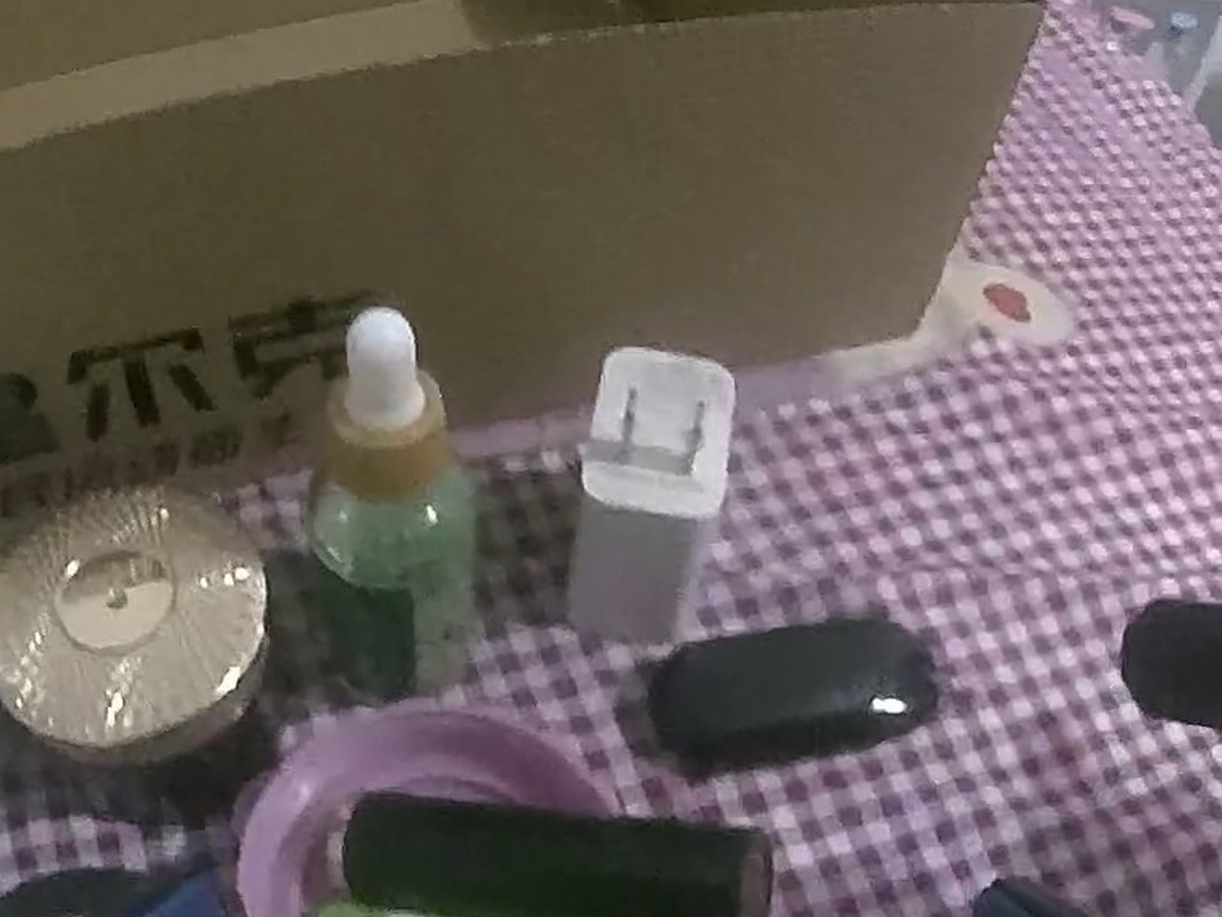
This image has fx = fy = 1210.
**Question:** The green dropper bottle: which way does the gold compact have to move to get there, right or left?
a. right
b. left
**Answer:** a. right

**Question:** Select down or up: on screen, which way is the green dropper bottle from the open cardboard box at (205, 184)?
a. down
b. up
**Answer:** a. down

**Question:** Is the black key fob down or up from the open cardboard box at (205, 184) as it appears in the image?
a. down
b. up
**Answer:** a. down

